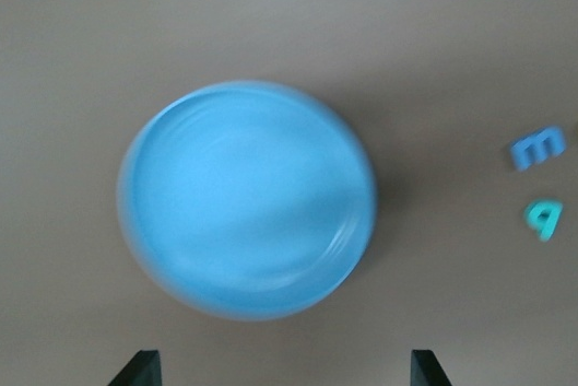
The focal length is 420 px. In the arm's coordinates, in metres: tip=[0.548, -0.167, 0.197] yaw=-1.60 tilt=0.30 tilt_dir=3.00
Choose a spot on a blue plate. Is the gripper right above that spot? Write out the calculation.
Blue plate: at (248, 188)
Spot straight below the gripper: (308, 184)
Error right in the picture ≈ -0.049 m
Error up in the picture ≈ -0.003 m
Picture right, in the arm's axes = (cos(yaw), sin(yaw)) = (cos(-1.60), sin(-1.60)) = (-0.029, -1.000)
Picture up, in the arm's axes = (-sin(yaw), cos(yaw)) = (1.000, -0.029)
Move = error right * picture right + error up * picture up = -0.049 * (-0.029, -1.000) + (-0.003) * (1.000, -0.029) = (-0.002, 0.049) m
Target = tip + move = (0.548, -0.167) + (-0.002, 0.049) = (0.546, -0.118) m
Distance to move = sqrt((-0.002)^2 + 0.049^2) = 0.049 m
Lined up (within 0.02 m)? 0.049 >= 0.02, so no
